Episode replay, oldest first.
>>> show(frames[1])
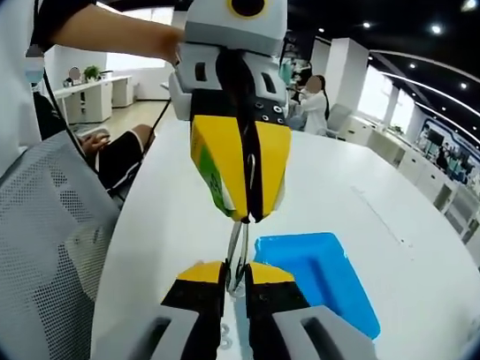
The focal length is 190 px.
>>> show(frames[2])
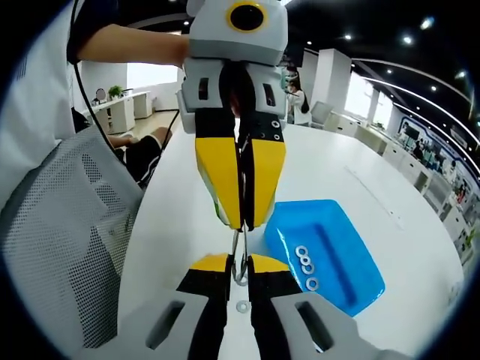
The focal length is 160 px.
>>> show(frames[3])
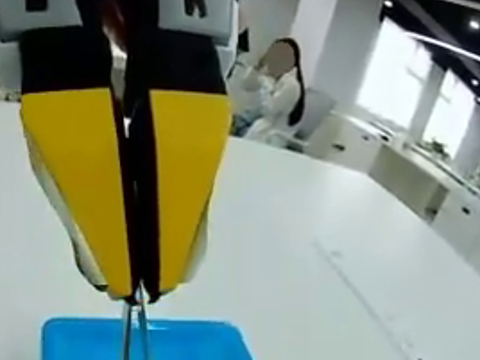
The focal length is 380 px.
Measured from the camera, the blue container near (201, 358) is 0.7 feet away.
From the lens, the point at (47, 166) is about 0.2 feet away.
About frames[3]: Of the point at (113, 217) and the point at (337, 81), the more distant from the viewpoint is the point at (337, 81).
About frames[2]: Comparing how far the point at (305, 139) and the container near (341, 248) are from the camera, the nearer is the container near (341, 248).
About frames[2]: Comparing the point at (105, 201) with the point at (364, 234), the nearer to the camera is the point at (105, 201).
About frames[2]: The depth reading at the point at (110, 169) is 0.6 feet.
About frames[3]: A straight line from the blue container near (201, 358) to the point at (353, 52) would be 15.1 feet long.
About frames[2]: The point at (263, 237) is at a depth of 0.7 feet.
